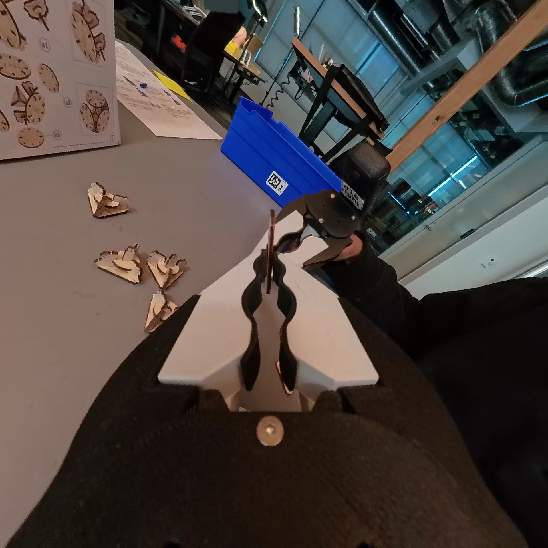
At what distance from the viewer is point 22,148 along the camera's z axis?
177 mm

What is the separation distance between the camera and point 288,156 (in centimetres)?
43.5

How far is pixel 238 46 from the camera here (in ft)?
10.457

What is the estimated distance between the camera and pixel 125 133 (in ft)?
0.966

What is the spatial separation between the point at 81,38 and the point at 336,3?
7127 mm

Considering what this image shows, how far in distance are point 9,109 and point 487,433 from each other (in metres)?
0.467

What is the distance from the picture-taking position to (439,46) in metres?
3.755

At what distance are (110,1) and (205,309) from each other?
0.969 feet

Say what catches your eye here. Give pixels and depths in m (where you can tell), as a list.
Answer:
- printed sheet (157, 110): 0.401 m
- thin perforated wooden plate (271, 252)

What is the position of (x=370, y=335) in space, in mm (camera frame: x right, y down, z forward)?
(33, 21, 78)

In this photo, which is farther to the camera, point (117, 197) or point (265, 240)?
point (265, 240)

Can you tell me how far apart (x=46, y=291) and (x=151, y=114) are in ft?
1.185

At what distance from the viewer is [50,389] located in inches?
4.50

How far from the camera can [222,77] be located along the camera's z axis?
4163 millimetres

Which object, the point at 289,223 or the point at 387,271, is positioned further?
the point at 387,271

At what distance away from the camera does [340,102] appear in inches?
54.60

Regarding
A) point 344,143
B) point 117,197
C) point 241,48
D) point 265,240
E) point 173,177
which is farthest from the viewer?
point 241,48

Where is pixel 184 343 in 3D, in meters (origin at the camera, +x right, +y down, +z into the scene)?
(-0.029, 0.023, 0.074)
